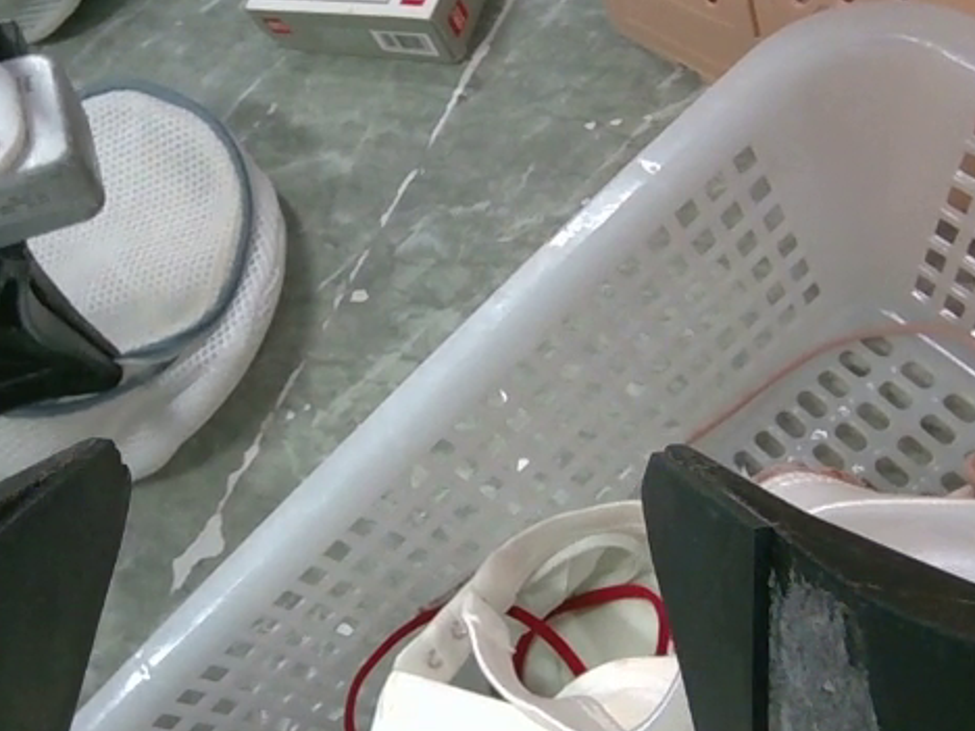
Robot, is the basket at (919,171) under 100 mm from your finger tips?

No.

